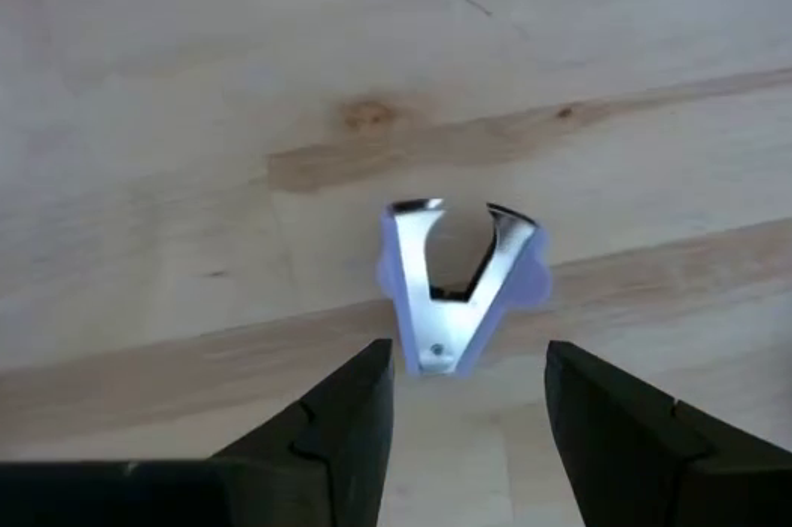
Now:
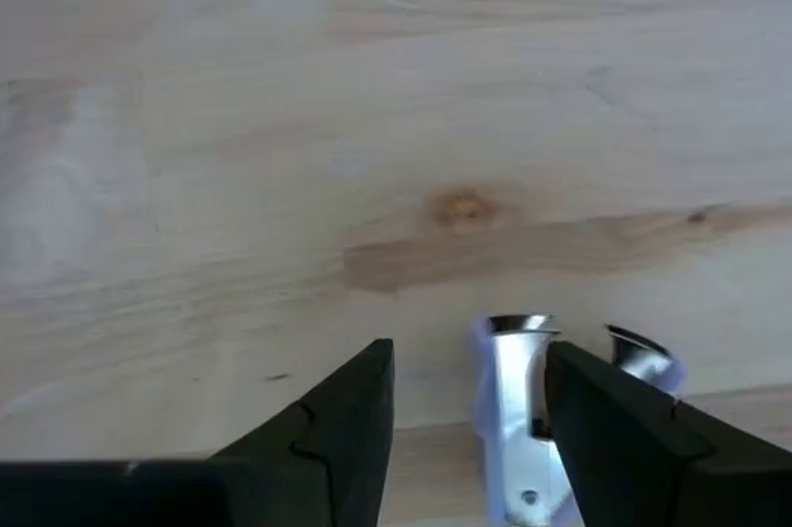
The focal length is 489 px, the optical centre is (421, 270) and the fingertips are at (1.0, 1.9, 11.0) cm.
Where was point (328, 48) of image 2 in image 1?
out of view
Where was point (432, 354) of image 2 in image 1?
[348, 243]
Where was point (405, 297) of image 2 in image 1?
[323, 195]
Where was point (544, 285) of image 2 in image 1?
[440, 177]
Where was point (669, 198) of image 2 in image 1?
[540, 98]
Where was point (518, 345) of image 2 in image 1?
[415, 223]
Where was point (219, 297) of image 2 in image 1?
[153, 207]
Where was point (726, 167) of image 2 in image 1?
[586, 69]
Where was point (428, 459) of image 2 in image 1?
[352, 332]
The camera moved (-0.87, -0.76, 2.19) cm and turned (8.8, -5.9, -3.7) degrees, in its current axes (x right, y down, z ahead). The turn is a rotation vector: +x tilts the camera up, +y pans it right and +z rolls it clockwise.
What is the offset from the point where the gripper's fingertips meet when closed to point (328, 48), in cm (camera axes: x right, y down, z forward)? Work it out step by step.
Match in image 1: out of view, so can't triangulate
Depth by eye ~ 11.4 cm
Right of the camera = (x - centre x) * depth / focal length = (328 - 421) * 11.4 / 489 = -2.2 cm
Down from the camera = (y - centre y) * depth / focal length = (48 - 270) * 11.4 / 489 = -5.2 cm
Offset = (right, down, depth) - fingertips = (-2.2, -5.2, 11.4) - (1.0, 1.9, 11.0) = (-3.2, -7.1, 0.4) cm
Would the fingertips close on that exact spot? no
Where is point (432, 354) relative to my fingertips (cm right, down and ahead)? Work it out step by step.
Match in image 1: (348, 243)
Lens distortion: small
Without the rotation = (348, 243) rotated by (-8.8, 5.9, 3.7) degrees = (398, 315)
Shift in y = 315 - 354 = -39 px
Pixels from centre = 315 - 270 = 45 px
Depth = (focal length * move down - pixels from centre * move ahead) / shift = (489 * (-0.76) - 45 * 2.19) / (-39) = (-371.64 - 98.55) / (-39) = -470.19 / (-39) = 12.1 cm
Right of the camera = (x - centre x) * depth / focal length = (432 - 421) * 12.1 / 489 = 0.3 cm
Down from the camera = (y - centre y) * depth / focal length = (354 - 270) * 12.1 / 489 = 2.1 cm
Offset = (right, down, depth) - fingertips = (0.3, 2.1, 12.1) - (1.0, 1.9, 11.0) = (-0.7, 0.2, 1.1) cm
Would the fingertips close on that exact spot? maybe
